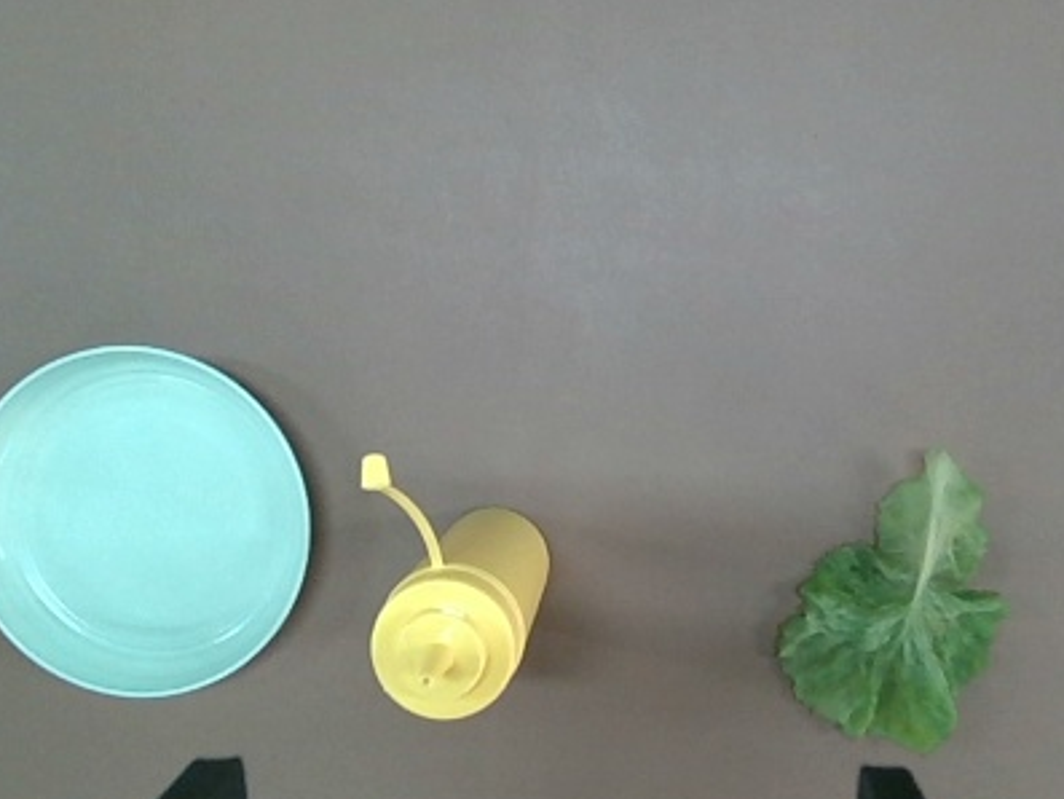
Looking at this image, is the yellow squeeze bottle placed to the right or the left of the leaf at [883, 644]?
A: left
B: right
=> A
What 3D move in camera directions (left/right, up/down, forward/back) takes the leaf at [883, 644] to the position of the plate at [132, 497]?
A: right 426 mm, down 82 mm, forward 6 mm
B: left 426 mm, up 82 mm, forward 6 mm
C: left 426 mm, down 82 mm, forward 6 mm
D: right 426 mm, up 82 mm, forward 6 mm
=> B
Vertically in the frame, which direction is the plate at [132, 497] from the yellow squeeze bottle: down or up?
A: down
B: up
=> B
Quick check: is the leaf narrow enough for fingers that open to 200 mm?
A: No
B: Yes
=> B
